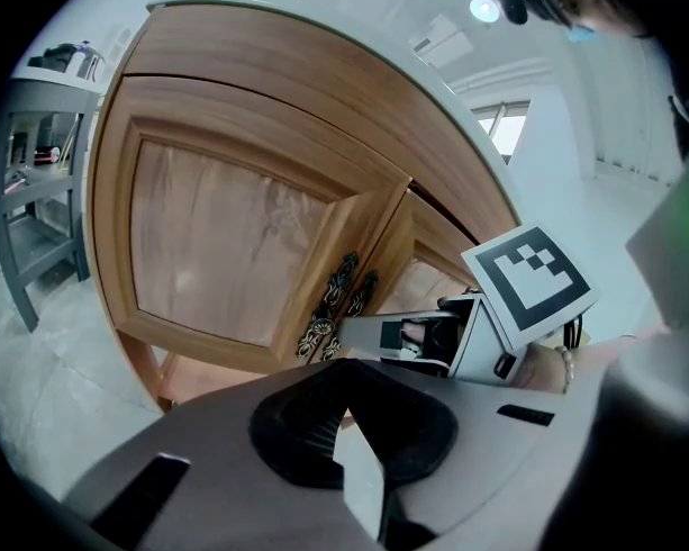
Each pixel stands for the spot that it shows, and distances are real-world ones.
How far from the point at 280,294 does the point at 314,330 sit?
1.83 inches

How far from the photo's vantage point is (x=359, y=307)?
178 mm

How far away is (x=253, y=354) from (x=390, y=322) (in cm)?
16.9

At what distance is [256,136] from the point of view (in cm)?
8.8

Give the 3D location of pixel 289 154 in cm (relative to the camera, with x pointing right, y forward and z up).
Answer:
(-3.8, 10.0, 8.4)

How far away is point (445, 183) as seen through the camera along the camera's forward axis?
13.4cm

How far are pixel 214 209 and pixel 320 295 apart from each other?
0.12m

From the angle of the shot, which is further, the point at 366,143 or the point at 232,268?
the point at 232,268

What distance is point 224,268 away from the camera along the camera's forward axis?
12.9cm

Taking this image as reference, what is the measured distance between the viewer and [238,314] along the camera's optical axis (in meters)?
0.15

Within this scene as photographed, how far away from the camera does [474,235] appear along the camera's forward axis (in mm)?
174

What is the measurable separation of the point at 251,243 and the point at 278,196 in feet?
0.14

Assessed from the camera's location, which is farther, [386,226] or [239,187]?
[386,226]

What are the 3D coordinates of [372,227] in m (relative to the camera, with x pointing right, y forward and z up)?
(0.024, 0.141, 0.041)

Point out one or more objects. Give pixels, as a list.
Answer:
- wooden cabinet (270,92)

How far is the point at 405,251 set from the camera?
0.533ft

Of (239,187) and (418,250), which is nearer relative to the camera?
(239,187)

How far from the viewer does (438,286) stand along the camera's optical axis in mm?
205
